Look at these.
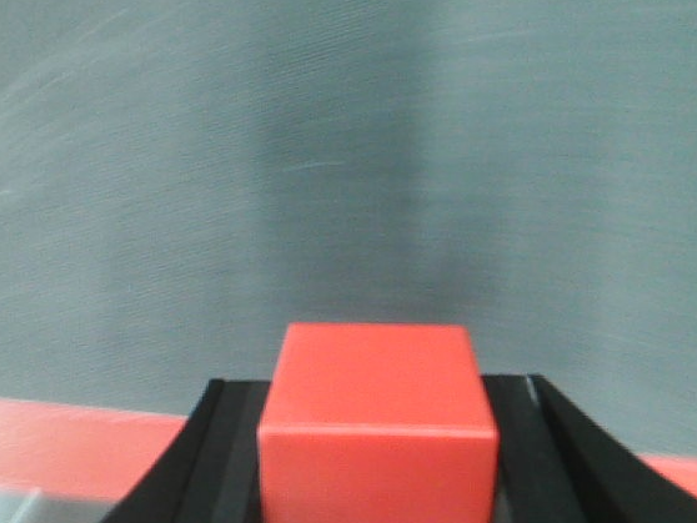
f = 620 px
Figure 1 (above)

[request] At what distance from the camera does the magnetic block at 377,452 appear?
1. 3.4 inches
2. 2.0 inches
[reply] 1
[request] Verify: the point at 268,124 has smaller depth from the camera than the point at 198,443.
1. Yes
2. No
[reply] 2
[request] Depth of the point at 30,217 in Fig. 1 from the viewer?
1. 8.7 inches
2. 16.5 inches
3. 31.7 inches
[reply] 1
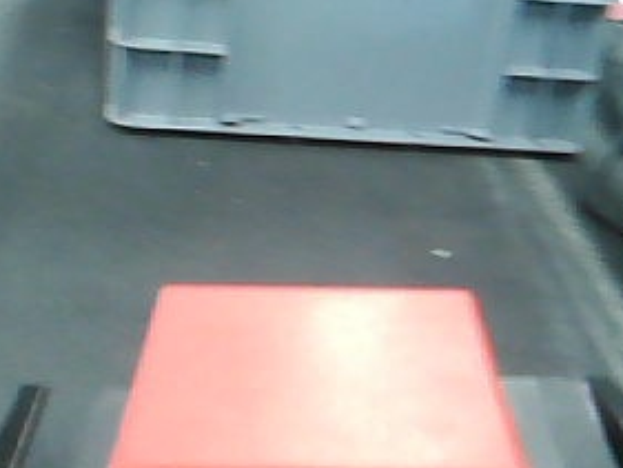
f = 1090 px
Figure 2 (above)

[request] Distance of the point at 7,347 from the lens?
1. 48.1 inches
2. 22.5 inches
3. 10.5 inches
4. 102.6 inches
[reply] 2
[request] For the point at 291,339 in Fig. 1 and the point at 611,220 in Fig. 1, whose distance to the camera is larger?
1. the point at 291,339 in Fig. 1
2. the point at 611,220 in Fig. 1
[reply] 2
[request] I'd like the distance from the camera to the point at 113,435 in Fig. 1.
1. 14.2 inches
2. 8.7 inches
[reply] 2
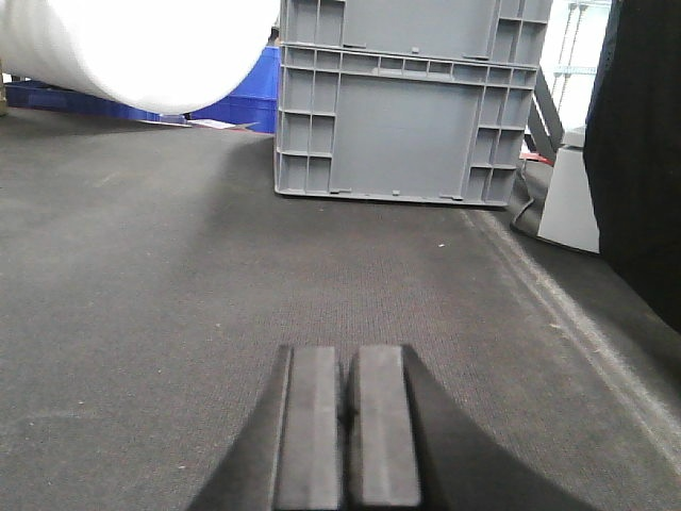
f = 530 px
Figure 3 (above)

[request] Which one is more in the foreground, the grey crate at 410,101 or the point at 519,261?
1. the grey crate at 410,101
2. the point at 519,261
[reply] 2
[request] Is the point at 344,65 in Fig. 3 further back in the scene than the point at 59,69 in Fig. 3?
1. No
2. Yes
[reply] 1
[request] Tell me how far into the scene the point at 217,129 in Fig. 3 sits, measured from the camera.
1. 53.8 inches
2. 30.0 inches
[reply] 1
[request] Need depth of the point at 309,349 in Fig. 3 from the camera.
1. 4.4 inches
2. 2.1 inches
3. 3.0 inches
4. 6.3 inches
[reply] 1
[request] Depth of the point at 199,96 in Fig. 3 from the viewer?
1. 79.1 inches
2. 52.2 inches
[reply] 2
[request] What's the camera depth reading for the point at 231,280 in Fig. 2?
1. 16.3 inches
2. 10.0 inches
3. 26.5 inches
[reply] 3
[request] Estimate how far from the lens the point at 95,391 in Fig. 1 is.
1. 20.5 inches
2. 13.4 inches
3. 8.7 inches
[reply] 3
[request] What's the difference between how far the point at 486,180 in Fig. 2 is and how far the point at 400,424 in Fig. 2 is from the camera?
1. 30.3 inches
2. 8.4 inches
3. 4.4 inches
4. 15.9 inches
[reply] 1
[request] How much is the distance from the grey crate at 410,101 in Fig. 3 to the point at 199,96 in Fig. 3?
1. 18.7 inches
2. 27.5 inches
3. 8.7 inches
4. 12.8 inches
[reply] 2
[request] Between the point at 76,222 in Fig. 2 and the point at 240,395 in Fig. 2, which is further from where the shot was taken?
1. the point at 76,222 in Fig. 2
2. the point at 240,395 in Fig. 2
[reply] 1
